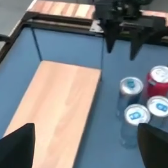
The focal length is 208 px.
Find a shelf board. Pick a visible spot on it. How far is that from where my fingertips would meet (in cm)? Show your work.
Where the fingertips would meet: pixel (86, 132), depth ~ 11.0 cm
Shelf board: pixel (60, 117), depth ~ 54.8 cm
Ahead = object depth - fingertip depth = 54.8 - 11.0 = 43.8 cm
Right of the fingertips ~ -2.8 cm
Down from the fingertips ~ 3.7 cm
Distance = sqrt(ahead**2 + right**2 + down**2) = sqrt(43.8**2 + (-2.8)**2 + 3.7**2) = 44.0 cm
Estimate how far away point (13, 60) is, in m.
0.748
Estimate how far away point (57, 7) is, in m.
0.910
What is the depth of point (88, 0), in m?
2.296
